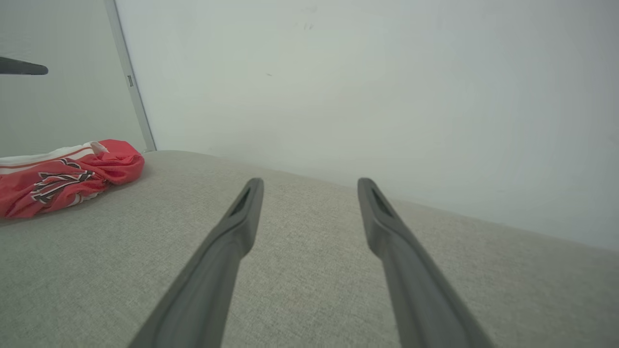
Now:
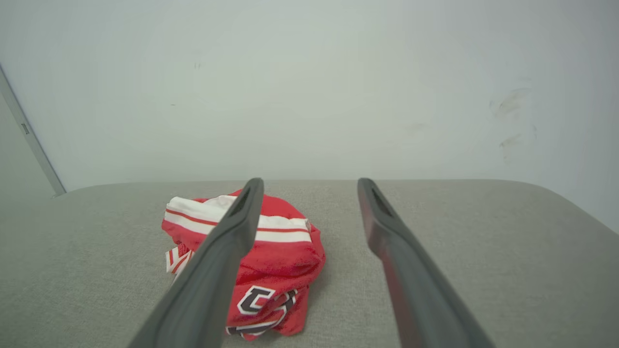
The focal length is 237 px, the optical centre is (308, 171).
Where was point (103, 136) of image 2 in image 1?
[195, 99]
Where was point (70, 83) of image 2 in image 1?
[174, 38]
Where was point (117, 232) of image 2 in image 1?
[172, 225]
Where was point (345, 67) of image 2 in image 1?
[535, 45]
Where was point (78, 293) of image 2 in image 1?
[88, 322]
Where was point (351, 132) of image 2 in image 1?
[512, 148]
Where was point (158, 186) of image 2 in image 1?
[235, 167]
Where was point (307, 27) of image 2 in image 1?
out of view
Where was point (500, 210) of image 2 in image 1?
out of view
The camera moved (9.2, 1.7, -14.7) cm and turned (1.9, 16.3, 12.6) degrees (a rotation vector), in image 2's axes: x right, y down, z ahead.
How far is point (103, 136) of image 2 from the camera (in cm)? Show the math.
Same point in image 1: (195, 99)
Lens distortion: too large to triangulate
Depth ≈ 74.8 cm
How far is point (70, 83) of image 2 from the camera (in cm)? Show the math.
Same point in image 1: (174, 38)
Lens distortion: too large to triangulate
Depth ≈ 68.5 cm
